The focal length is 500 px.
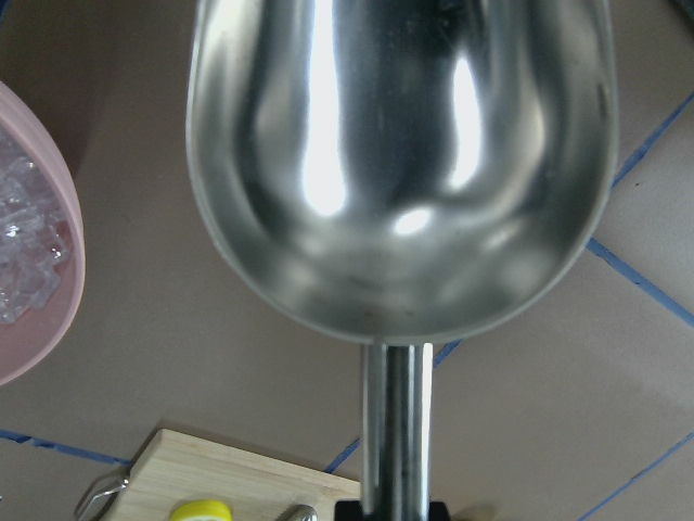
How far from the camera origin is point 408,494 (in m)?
0.110

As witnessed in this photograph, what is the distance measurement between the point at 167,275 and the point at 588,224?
0.295 meters

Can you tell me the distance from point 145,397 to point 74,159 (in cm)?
21.1

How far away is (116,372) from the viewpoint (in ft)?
1.309

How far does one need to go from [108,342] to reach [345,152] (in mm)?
322

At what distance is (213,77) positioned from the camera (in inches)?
5.42

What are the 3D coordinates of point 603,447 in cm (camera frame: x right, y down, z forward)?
(30.8, 22.8, 60.4)

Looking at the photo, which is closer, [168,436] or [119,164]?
[119,164]

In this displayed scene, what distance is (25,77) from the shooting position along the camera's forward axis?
0.904 feet

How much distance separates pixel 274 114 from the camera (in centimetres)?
13.4

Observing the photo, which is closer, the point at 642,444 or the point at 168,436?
the point at 168,436

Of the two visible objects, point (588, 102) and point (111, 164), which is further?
point (111, 164)

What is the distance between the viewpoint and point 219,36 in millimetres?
138

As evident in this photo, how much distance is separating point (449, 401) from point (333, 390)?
12.3cm

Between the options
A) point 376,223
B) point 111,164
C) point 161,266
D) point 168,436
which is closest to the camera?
point 376,223

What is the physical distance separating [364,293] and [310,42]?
68 mm

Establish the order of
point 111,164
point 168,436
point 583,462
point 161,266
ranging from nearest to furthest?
point 111,164 → point 161,266 → point 168,436 → point 583,462

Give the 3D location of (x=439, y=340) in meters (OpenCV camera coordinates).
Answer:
(0.021, 0.019, 0.118)

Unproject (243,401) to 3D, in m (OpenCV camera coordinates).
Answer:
(-0.093, 0.126, 0.444)

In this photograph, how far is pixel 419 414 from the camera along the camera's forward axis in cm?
11.1

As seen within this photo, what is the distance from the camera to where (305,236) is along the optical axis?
132 mm

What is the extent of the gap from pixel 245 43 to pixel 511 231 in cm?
8.8

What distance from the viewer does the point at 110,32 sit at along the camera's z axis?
0.272 meters
